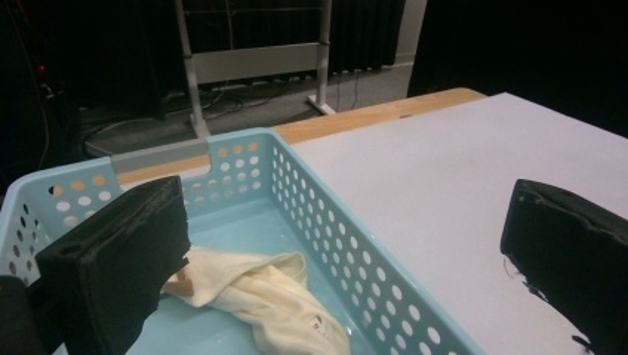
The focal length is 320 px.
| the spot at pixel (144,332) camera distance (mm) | 236 |
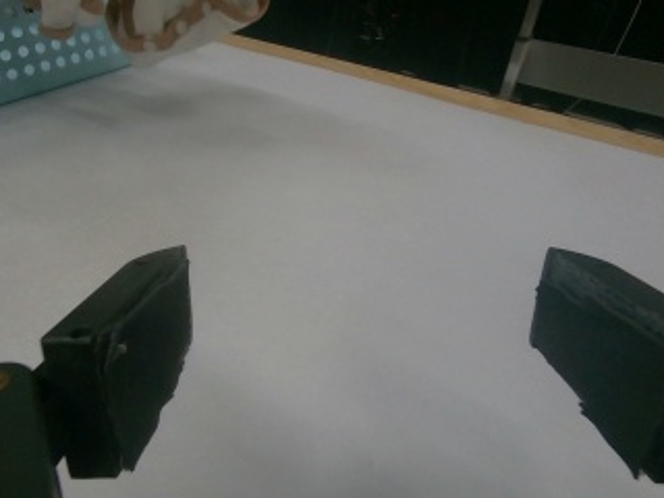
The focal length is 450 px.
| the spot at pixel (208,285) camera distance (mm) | 232 |
